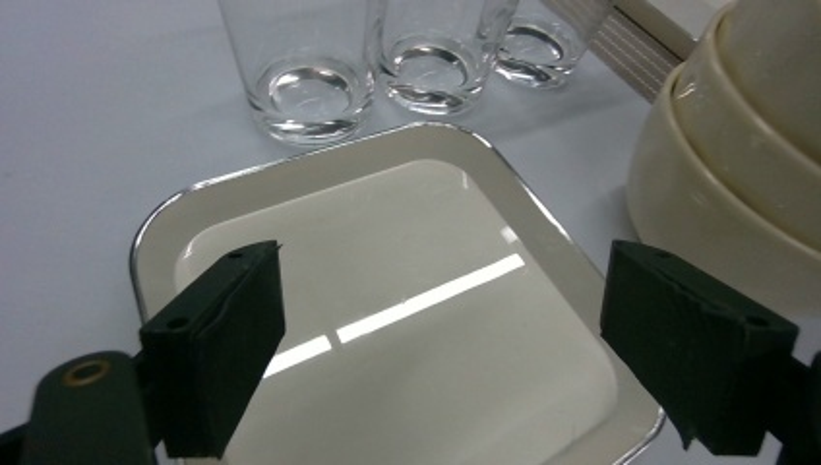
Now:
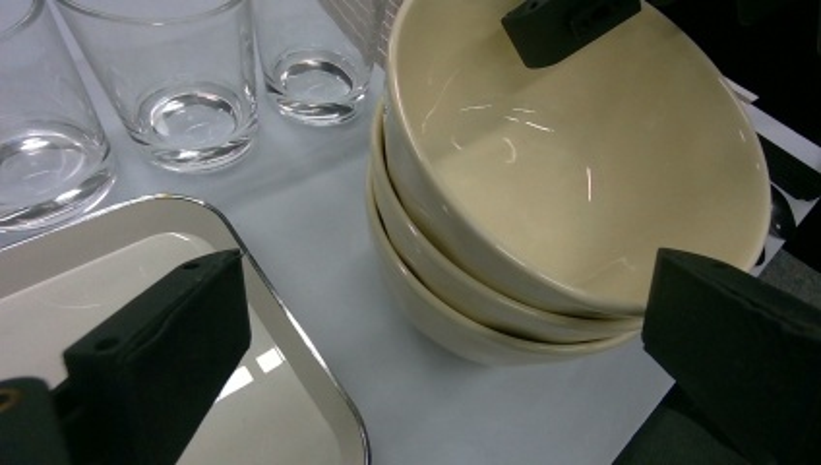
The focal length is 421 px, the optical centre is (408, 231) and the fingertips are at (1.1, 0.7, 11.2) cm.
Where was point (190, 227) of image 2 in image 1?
[450, 155]
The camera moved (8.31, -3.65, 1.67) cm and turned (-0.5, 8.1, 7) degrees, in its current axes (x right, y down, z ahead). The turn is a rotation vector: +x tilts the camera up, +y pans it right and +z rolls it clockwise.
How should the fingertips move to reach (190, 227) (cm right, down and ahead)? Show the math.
Same point in image 1: (450, 155)
Lens distortion: small
Corrected for the turn = (450, 155) rotated by (0.5, -8.1, -7) degrees = (381, 150)
Disparity in x = 381 - 190 = 191 px
Pixels from centre = 381 - 408 = -27 px
Depth = (focal length * move right - pixels from centre * move ahead) / disparity = (421 * 8.31 - (-27) * 1.67) / 191 = (3498.51 - (-45.09)) / 191 = 3543.6 / 191 = 18.6 cm
Right of the camera = (x - centre x) * depth / focal length = (190 - 408) * 18.6 / 421 = -9.6 cm
Down from the camera = (y - centre y) * depth / focal length = (227 - 231) * 18.6 / 421 = -0.2 cm
From the fingertips = (right, down, depth) - fingertips = (-9.6, -0.2, 18.6) - (1.1, 0.7, 11.2) = (-10.7, -0.9, 7.4) cm
Between the fingers? no
